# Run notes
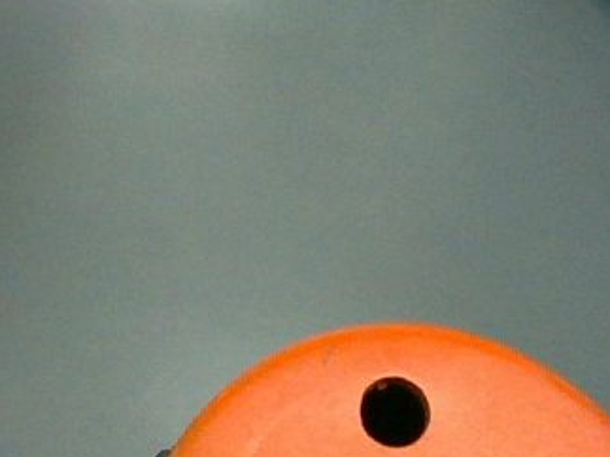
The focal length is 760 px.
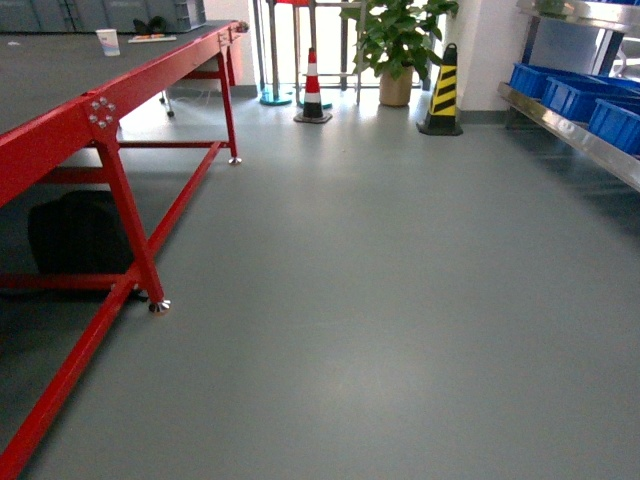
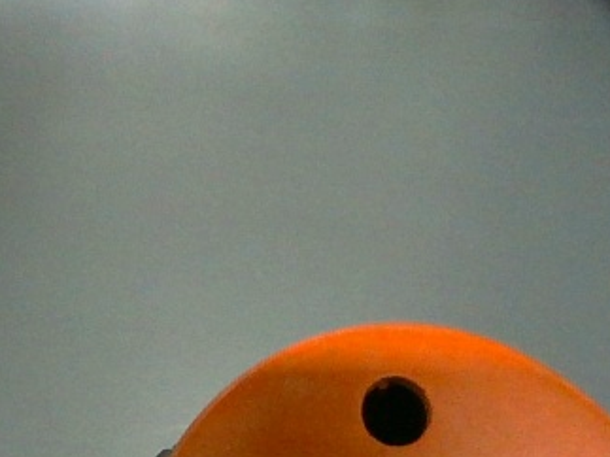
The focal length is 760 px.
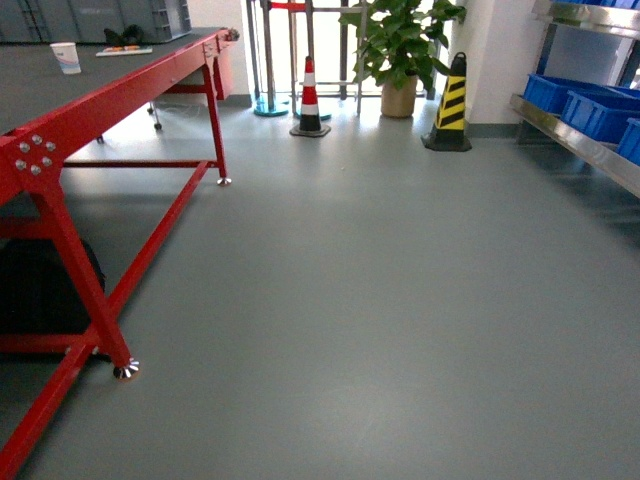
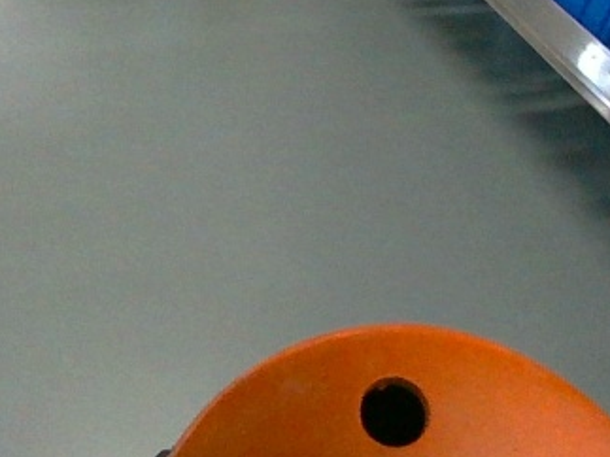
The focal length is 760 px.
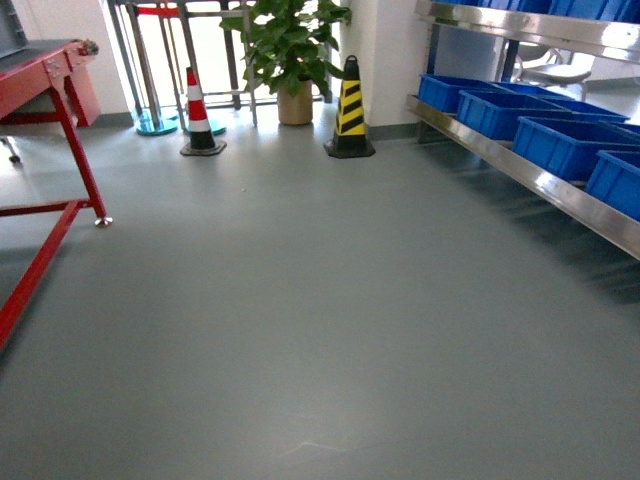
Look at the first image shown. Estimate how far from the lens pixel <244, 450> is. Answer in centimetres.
6.7 centimeters
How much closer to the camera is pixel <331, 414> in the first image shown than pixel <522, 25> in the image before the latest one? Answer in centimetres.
165.9 centimeters
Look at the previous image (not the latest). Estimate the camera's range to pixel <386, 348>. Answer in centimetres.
7.3 centimeters
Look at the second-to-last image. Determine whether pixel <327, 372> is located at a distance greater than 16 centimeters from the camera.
Nope
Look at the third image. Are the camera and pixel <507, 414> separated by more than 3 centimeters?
Yep
